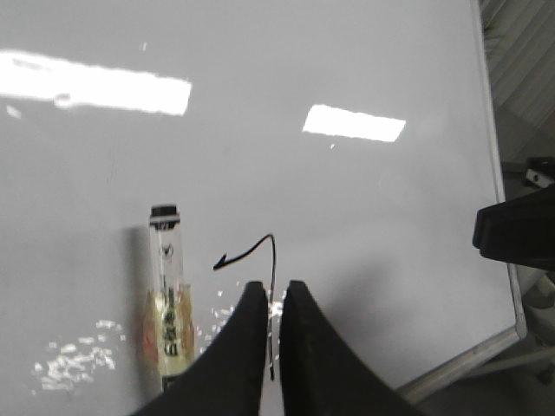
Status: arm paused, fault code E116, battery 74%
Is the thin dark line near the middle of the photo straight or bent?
Bent
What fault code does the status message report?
E116
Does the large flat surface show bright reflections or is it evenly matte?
Bright reflections
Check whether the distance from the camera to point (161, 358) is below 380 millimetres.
yes
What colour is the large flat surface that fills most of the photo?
Grey
